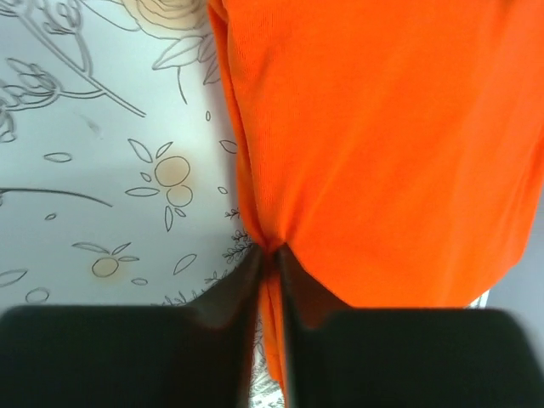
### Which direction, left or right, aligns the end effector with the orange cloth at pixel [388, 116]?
The answer is right.

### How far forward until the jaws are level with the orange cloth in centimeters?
It's 5.5cm.

